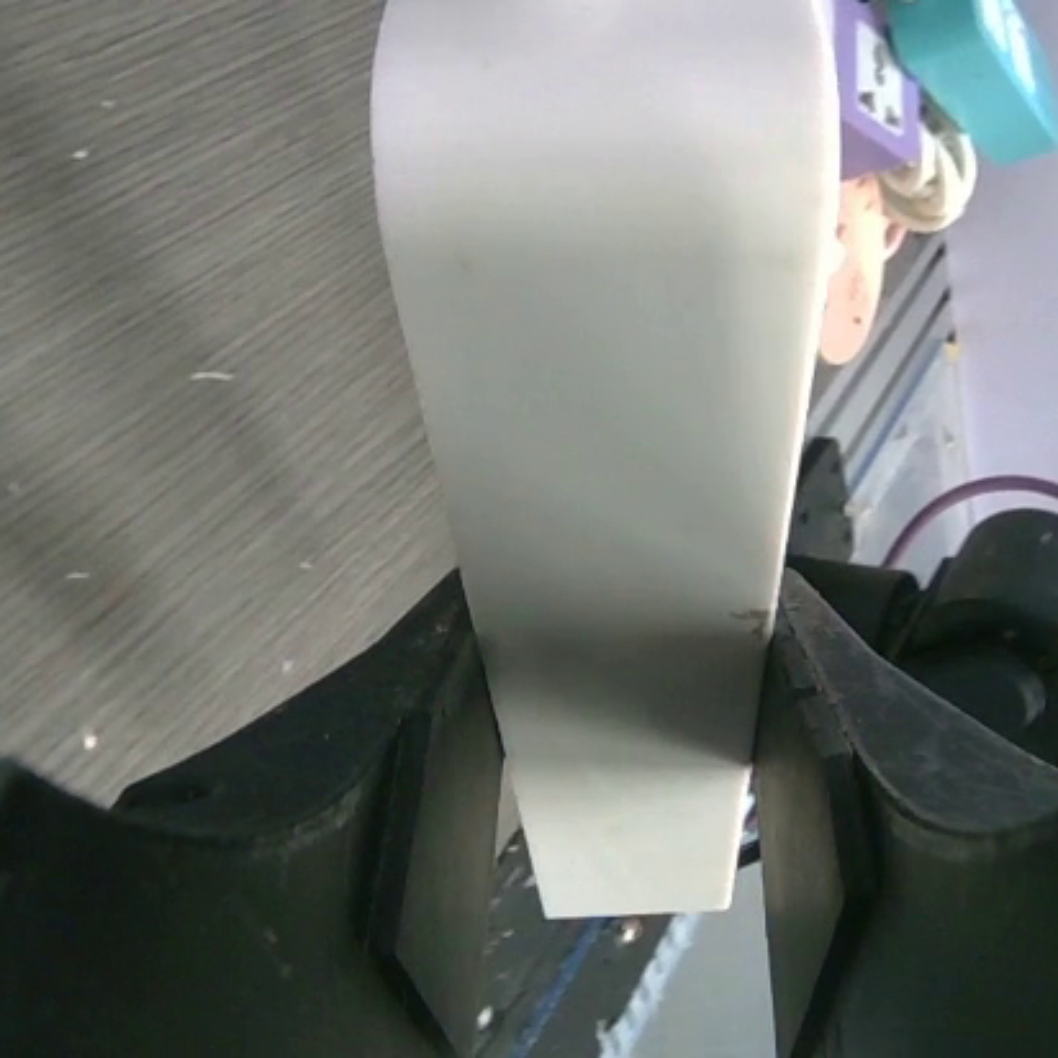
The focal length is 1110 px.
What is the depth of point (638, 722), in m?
0.128
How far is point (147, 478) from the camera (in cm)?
22.3
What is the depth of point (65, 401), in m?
0.206
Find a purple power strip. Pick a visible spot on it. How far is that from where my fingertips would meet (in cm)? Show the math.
Where the fingertips would meet: pixel (622, 582), depth ≈ 14.9 cm
Purple power strip: pixel (879, 96), depth ≈ 39.9 cm
Ahead = object depth - fingertip depth = 39.9 - 14.9 = 25.0 cm
Right of the fingertips ≈ 8.8 cm
Down from the fingertips ≈ -14.5 cm
Total distance = √(ahead² + right² + down²) = √(25.0² + 8.8² + (-14.5)²) = 30.2 cm
